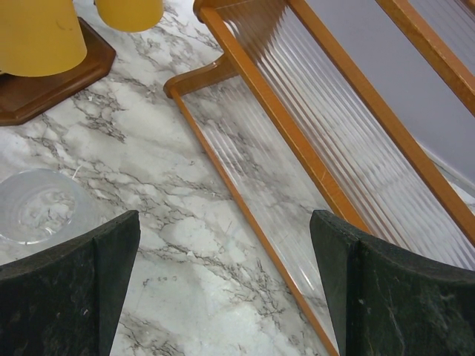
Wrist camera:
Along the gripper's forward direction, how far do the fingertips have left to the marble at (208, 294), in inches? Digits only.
2
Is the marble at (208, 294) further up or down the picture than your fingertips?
down
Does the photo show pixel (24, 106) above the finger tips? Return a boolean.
true
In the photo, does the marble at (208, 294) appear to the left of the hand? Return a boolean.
true
